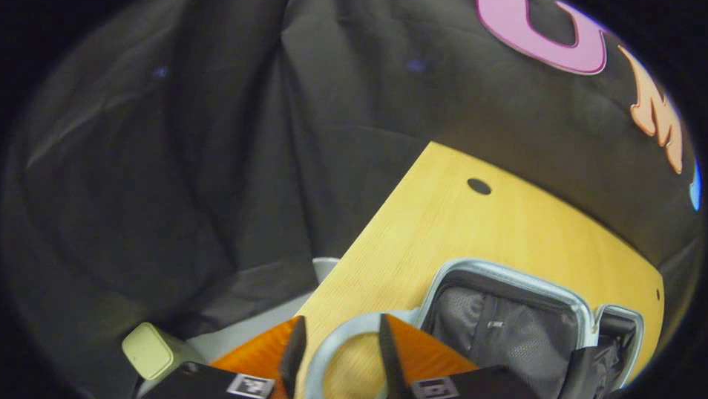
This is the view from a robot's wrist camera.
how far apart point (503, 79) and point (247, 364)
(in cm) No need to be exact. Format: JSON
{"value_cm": 53}
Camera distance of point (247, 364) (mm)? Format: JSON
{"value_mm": 68}
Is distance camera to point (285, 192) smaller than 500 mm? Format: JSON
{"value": false}
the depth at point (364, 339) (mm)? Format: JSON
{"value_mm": 182}
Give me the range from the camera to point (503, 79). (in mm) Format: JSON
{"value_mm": 321}
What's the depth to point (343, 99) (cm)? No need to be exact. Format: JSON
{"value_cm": 52}
